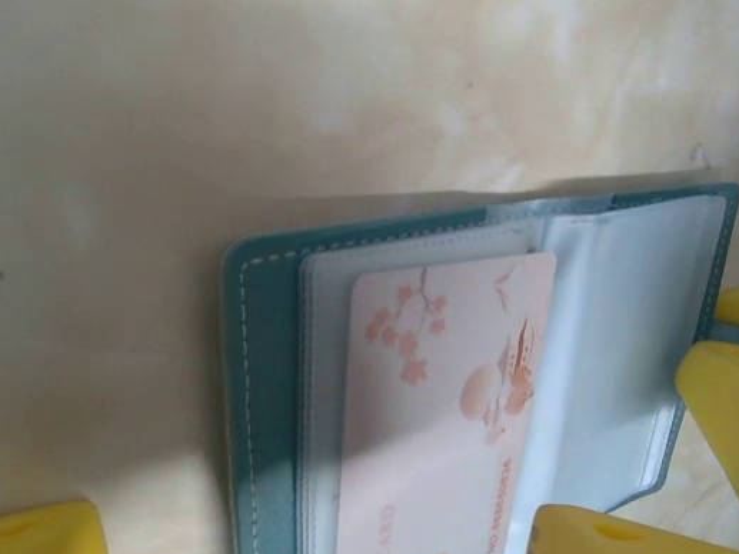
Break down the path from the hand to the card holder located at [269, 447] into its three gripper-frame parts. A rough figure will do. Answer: Left 0.01 m, up 0.01 m, forward 0.01 m
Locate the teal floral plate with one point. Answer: Teal floral plate not visible
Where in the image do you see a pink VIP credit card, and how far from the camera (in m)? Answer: [448, 433], 0.12 m
